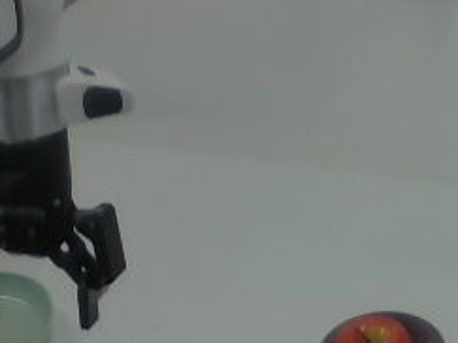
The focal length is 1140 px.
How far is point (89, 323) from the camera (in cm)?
91.7
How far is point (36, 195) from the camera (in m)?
0.857
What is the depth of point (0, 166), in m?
0.845
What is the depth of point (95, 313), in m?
0.911
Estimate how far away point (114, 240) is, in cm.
89.2
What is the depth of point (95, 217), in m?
0.871
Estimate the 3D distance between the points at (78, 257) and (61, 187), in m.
0.066
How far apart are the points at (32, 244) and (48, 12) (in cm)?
18.8
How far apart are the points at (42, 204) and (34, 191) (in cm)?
2.4
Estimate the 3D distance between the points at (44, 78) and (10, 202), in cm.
10.0
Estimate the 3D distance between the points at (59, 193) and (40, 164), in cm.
3.1
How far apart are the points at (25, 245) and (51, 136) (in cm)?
9.4
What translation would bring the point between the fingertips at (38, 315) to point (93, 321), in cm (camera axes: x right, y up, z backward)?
4.9, -0.3, 2.4
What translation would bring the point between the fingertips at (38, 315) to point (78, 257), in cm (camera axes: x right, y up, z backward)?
3.7, 4.9, 2.8
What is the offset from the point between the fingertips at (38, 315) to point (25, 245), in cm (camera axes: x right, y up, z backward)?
-0.2, 5.8, 3.9
